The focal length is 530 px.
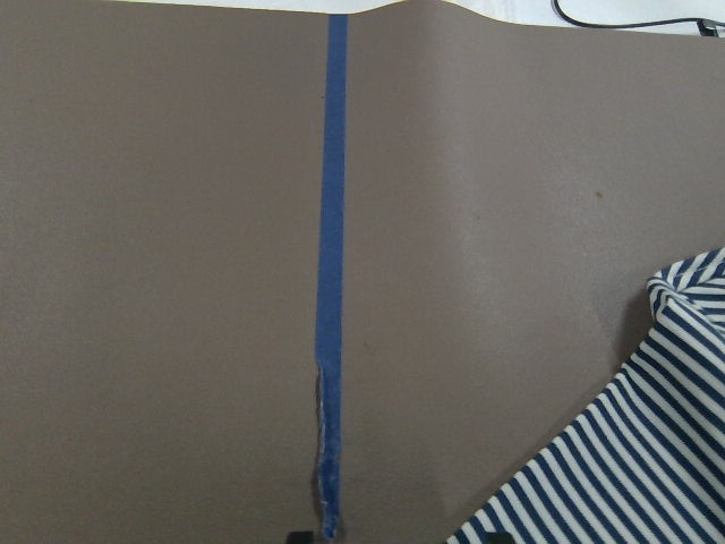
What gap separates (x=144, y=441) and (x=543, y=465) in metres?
0.136

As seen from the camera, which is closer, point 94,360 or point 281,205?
point 94,360

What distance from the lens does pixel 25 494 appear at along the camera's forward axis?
0.169 metres

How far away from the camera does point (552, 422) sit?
0.190 meters

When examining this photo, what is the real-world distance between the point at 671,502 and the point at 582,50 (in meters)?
0.229

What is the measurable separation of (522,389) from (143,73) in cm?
22.9

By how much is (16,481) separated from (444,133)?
21.9cm

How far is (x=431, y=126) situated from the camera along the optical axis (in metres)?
0.253

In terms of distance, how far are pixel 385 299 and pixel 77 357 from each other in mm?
116

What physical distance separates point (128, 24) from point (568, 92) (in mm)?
232

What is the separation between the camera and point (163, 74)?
261 mm

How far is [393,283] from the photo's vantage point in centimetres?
21.2

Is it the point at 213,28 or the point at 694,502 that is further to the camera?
the point at 213,28

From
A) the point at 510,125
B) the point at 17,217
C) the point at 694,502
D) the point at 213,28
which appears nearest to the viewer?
the point at 694,502

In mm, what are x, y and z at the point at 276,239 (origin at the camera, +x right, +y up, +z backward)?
(-36, 15, -219)

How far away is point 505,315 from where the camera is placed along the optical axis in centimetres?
20.8

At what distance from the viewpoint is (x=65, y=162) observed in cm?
23.2

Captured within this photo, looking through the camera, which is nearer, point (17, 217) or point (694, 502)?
point (694, 502)

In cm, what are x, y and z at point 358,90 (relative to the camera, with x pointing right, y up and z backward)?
(-0.2, 9.2, -26.2)

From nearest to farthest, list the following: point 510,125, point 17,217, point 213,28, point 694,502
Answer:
point 694,502
point 17,217
point 510,125
point 213,28

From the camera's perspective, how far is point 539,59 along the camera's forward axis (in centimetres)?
28.2

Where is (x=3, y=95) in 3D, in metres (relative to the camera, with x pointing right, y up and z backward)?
(-0.170, 0.085, -0.248)

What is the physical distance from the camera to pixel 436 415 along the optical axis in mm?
188
